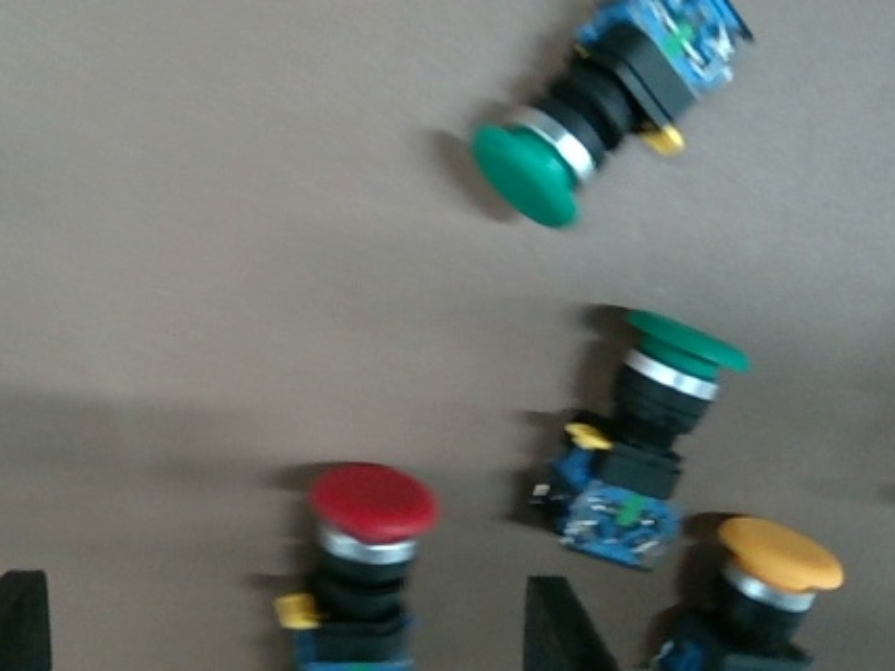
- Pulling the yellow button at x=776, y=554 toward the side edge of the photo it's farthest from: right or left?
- left
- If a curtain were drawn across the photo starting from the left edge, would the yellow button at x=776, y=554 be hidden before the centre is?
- no
